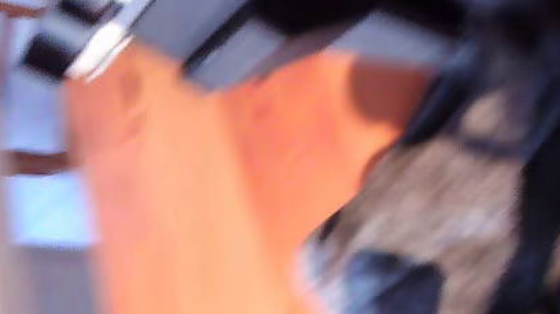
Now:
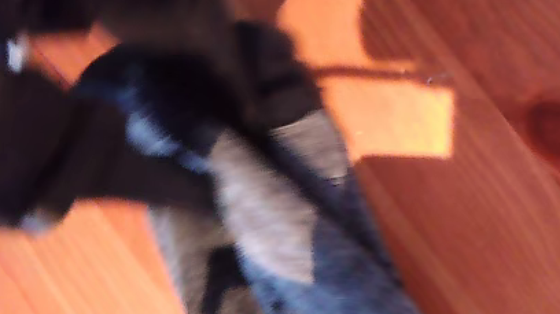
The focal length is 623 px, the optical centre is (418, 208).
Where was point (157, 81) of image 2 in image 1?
moved
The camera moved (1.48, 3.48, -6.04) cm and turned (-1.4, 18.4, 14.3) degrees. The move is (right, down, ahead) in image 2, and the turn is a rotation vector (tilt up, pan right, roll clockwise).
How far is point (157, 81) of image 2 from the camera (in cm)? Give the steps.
Match in image 1: it moved, so can't triangulate
Depth by eye ≈ 17.6 cm
